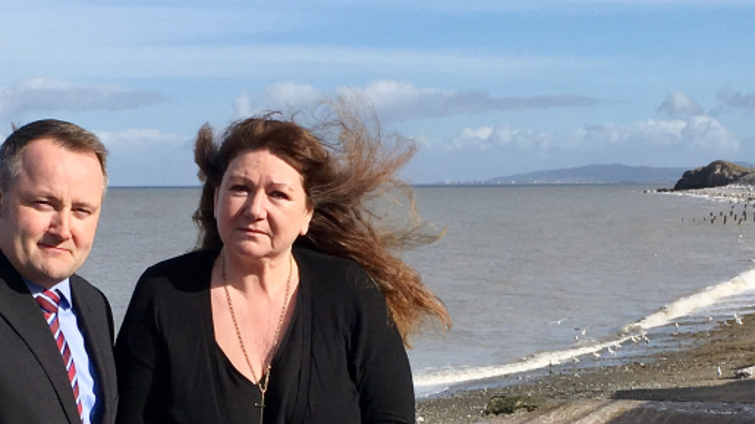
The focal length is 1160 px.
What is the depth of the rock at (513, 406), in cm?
827.3
